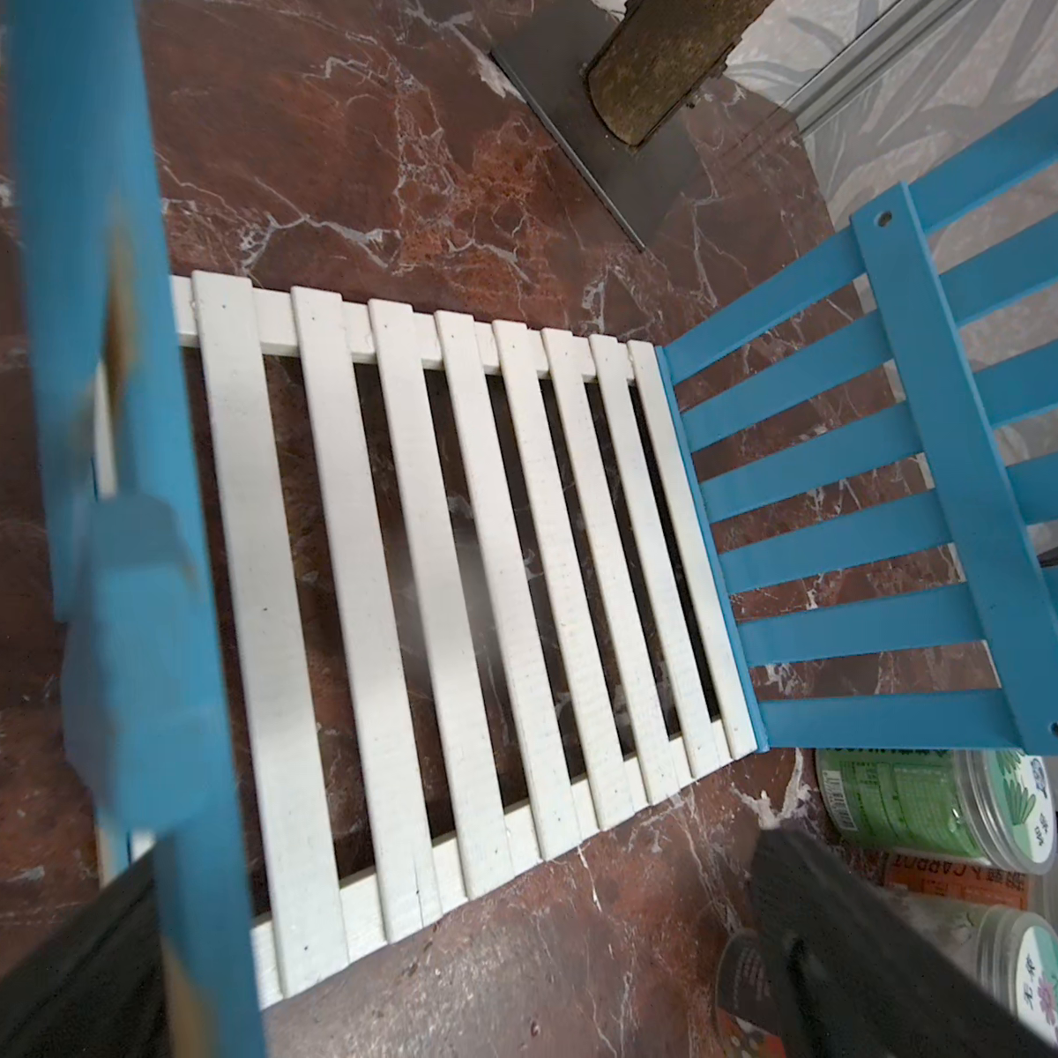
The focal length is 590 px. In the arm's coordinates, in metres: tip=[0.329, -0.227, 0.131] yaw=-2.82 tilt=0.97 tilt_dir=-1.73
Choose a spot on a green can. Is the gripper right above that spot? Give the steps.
Green can: pixel (964, 806)
Going straight down, the gripper lands at: (288, 817)
Offset right in the image ≈ 0.319 m
Offset up in the image ≈ -0.006 m
Image right, in the arm's axes = (cos(yaw), sin(yaw)) = (cos(-2.82), sin(-2.82)) = (-0.949, -0.316)
Image up, in the arm's axes = (-sin(yaw), cos(yaw)) = (0.316, -0.949)
Move = offset right × image right + offset up × image up = 0.319 × (-0.949, -0.316) + (-0.006) × (0.316, -0.949) = (-0.305, -0.095) m
Target = tip + move = (0.329, -0.227) + (-0.305, -0.095) = (0.024, -0.322) m
Length of the move = √((-0.305)² + (-0.095)²) = 0.319 m
Lined up (within 0.02 m)? 0.319 ≥ 0.02, so no
